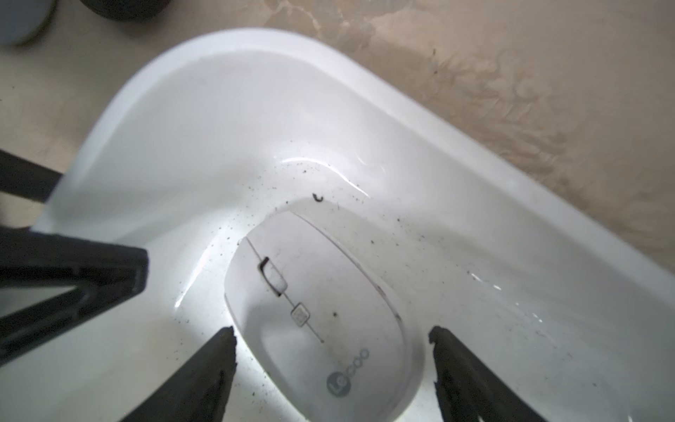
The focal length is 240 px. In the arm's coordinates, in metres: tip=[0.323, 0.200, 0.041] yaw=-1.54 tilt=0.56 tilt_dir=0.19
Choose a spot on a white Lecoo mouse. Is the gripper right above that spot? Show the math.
White Lecoo mouse: pixel (321, 310)
Spot straight below the gripper: (335, 344)
Gap right in the picture ≈ -0.006 m
Gap up in the picture ≈ 0.012 m
Picture right, in the arm's axes = (cos(yaw), sin(yaw)) = (cos(-1.54), sin(-1.54)) = (0.031, -1.000)
Picture up, in the arm's axes = (-sin(yaw), cos(yaw)) = (1.000, 0.031)
Move = gap right × picture right + gap up × picture up = -0.006 × (0.031, -1.000) + 0.012 × (1.000, 0.031) = (0.012, 0.006) m
New position = tip + move = (0.323, 0.200) + (0.012, 0.006) = (0.335, 0.206) m
Distance to move = √(0.012² + 0.006²) = 0.013 m
Lined up (within 0.02 m)? 0.013 < 0.02, so yes
